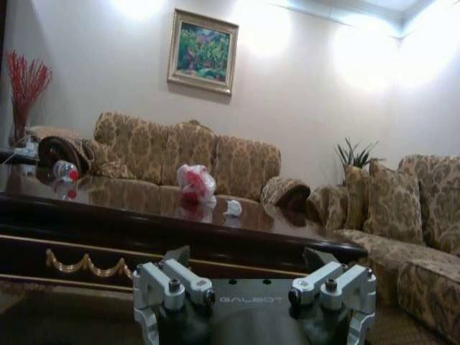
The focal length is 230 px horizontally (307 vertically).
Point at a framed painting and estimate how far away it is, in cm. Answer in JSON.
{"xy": [203, 41], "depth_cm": 288.3}
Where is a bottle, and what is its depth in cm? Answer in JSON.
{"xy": [65, 170], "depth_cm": 103.8}
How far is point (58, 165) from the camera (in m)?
1.030
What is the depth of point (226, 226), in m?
0.805
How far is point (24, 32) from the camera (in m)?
2.662
